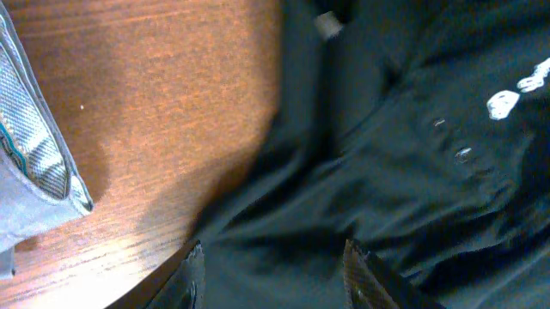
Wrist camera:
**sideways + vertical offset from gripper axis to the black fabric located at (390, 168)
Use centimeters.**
9.5 cm right, then 3.9 cm down

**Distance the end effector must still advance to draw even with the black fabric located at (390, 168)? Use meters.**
0.131 m

